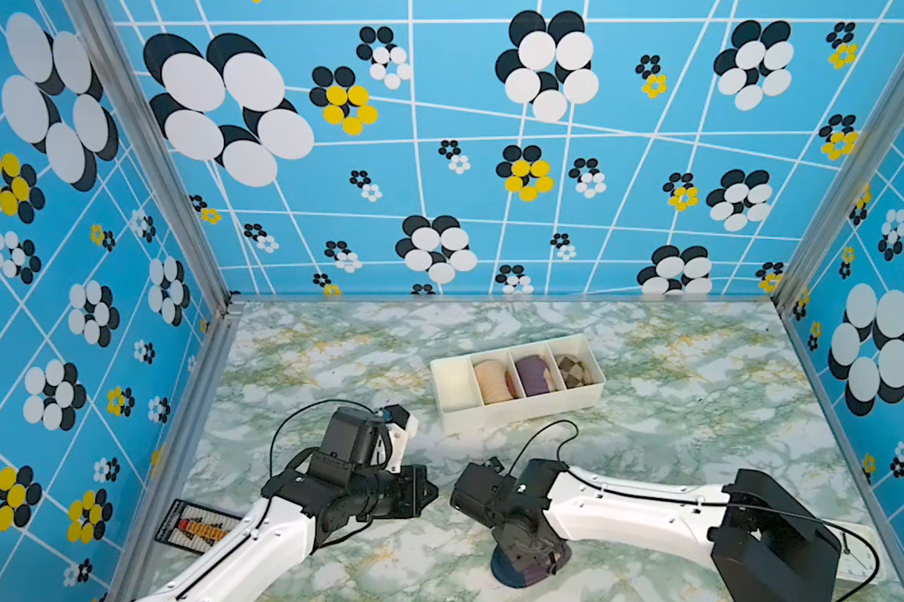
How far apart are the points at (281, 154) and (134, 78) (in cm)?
23.5
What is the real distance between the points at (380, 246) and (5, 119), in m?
0.607
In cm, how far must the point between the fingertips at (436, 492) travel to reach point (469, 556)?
12.9
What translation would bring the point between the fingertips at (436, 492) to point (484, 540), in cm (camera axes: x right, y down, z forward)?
7.1, 8.9, 6.3
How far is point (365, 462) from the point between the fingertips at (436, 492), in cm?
18.5
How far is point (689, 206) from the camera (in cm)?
110.0
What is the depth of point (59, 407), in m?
0.790
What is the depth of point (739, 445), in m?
1.004
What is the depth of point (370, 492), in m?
0.709
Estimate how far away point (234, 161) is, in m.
1.018
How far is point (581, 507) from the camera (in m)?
0.580
